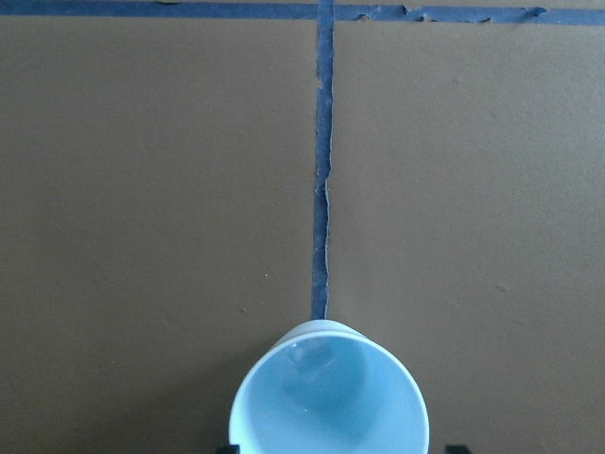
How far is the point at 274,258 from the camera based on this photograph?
0.255 metres

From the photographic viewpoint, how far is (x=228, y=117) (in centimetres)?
26.0

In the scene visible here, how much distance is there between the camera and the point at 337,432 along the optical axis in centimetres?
22.8

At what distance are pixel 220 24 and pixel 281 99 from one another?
5.9 centimetres

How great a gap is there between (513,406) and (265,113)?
22.3 centimetres

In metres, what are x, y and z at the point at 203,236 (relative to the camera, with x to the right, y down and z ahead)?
(-0.059, 0.007, 0.256)

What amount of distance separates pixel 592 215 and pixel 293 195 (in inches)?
6.93

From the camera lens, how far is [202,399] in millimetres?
251

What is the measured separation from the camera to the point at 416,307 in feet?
0.832

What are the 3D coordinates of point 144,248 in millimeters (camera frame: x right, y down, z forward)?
(-93, 13, 256)

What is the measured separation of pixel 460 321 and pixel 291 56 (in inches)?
7.29

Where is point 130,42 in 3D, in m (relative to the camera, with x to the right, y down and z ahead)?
(-0.104, -0.110, 0.262)

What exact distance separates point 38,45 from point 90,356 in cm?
18.8

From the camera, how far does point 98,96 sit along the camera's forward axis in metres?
0.261

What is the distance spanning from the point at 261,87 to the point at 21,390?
22.5cm

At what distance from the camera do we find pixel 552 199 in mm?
257

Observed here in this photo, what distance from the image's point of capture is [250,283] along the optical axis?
255 mm

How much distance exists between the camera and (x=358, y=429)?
221mm
